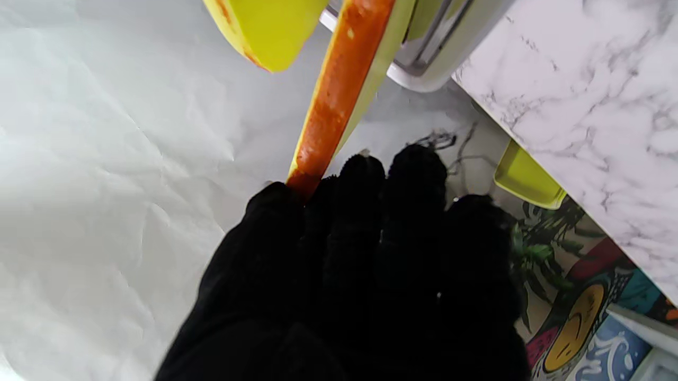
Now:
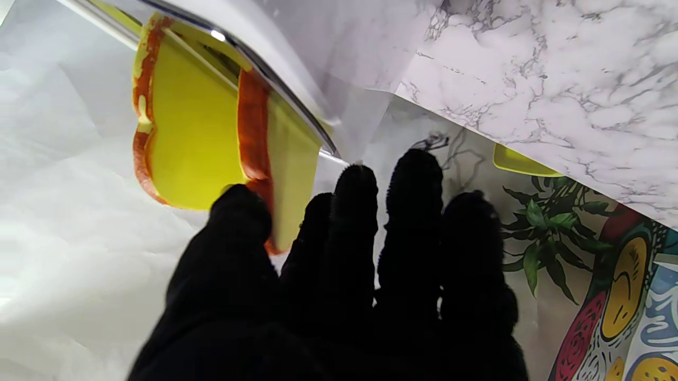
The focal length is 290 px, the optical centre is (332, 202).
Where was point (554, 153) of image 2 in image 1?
[581, 174]
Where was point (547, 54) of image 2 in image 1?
[658, 42]
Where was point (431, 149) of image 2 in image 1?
[435, 149]
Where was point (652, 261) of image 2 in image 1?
[605, 309]
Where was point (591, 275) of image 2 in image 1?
[550, 308]
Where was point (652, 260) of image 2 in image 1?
[605, 308]
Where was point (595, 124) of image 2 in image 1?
[653, 146]
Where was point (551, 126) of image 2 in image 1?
[600, 139]
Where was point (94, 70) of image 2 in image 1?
out of view
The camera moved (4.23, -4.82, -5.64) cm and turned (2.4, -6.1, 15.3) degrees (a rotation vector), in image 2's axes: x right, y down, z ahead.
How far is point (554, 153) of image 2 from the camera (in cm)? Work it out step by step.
Match in image 1: (581, 174)
Lens distortion: small
Corrected for the turn = (581, 174) rotated by (-2.4, 6.1, -15.3) degrees = (620, 109)
Shift in x = 620 - 554 = 66 px
Pixels from centre = 620 - 332 = 288 px
Depth = (focal length * move right - pixels from centre * move ahead) / shift = (290 * 4.23 - 288 * (-5.64)) / 66 = (1226.7 - (-1624.32)) / 66 = 2851.02 / 66 = 43.2 cm
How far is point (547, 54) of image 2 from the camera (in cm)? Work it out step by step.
Match in image 1: (658, 42)
Lens distortion: too large to triangulate
Depth ≈ 25.4 cm
